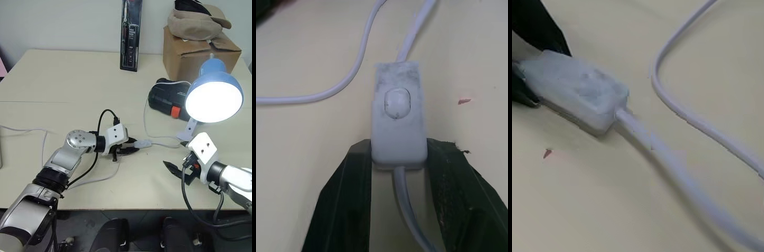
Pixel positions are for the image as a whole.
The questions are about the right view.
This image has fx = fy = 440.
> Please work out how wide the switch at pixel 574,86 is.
3.0 cm
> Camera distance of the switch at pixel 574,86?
21.7 cm
